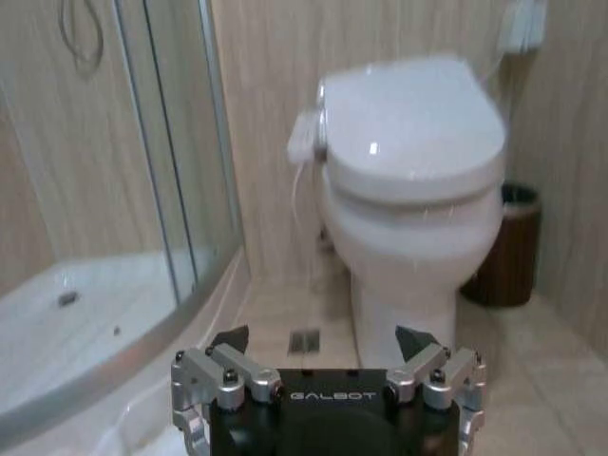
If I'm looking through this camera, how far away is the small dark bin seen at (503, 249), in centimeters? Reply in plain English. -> The camera is separated from the small dark bin seen at (503, 249) by 90.3cm.
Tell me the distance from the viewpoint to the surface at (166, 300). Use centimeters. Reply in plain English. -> The camera is separated from the surface at (166, 300) by 104.3cm.
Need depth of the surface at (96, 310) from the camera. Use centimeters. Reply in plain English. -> From the viewpoint of this photo, the surface at (96, 310) is 108.0cm away.
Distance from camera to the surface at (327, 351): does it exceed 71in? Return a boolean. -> false
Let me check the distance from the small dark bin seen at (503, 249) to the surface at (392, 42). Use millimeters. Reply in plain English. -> The estimated distance from the surface at (392, 42) to the small dark bin seen at (503, 249) is 621mm.
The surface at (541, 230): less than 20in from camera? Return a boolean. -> false
